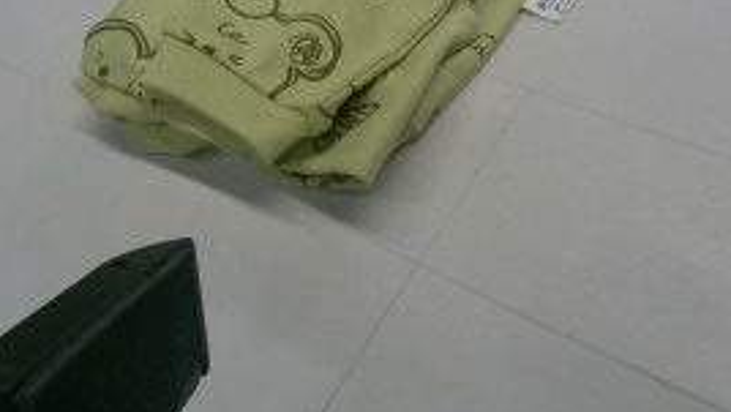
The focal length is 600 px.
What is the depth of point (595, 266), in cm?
20.7
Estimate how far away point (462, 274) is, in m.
0.21
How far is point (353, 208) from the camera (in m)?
0.23
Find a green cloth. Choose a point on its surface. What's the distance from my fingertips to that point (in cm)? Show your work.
Where the fingertips would meet: at (487, 262), depth ≈ 11.2 cm
Green cloth: at (287, 53), depth ≈ 22.9 cm
Forward = object depth − fingertip depth = 22.9 − 11.2 = 11.7 cm
Right of the fingertips ≈ -6.8 cm
Down from the fingertips ≈ -7.4 cm
Straight-line distance = √(forward² + right² + down²) = √(11.7² + (-6.8)² + (-7.4)²) = 15.4 cm
